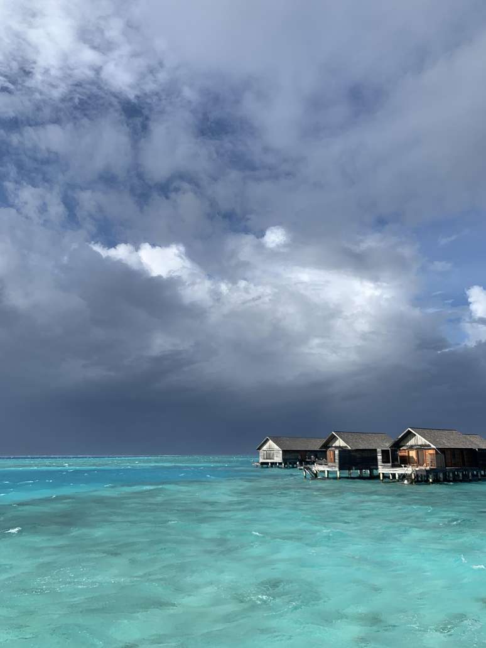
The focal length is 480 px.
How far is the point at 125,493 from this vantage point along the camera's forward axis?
49.5m

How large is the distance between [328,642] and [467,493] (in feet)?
134

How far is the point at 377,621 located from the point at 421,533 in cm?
1352

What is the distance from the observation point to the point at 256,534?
25.2m

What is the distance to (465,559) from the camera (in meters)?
19.9

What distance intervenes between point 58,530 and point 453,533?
2153cm

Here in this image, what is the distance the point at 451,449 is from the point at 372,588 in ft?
161

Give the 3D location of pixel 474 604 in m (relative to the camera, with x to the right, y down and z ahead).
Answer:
(7.12, 8.63, 14.92)

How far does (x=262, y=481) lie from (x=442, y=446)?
75.3 ft

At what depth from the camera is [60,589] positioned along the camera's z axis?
1616 cm

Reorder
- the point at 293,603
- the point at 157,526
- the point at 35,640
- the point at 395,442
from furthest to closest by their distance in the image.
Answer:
the point at 395,442 > the point at 157,526 > the point at 293,603 > the point at 35,640

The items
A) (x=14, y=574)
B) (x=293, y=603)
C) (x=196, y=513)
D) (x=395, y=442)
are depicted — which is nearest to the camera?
(x=293, y=603)

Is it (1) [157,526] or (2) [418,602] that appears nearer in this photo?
(2) [418,602]

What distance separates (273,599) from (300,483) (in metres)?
46.8

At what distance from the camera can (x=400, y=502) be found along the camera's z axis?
39094 millimetres

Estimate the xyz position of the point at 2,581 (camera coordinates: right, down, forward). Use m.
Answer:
(-8.59, 9.19, 17.33)

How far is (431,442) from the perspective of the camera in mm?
56938

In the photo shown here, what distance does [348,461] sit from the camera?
65.2 meters

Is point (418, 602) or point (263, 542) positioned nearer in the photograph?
point (418, 602)

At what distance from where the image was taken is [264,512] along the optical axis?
34.0 metres

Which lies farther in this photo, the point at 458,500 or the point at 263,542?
the point at 458,500

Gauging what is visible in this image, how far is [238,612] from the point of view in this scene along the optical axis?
46.3 feet

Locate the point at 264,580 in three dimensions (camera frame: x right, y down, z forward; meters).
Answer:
(0.77, 9.08, 17.16)
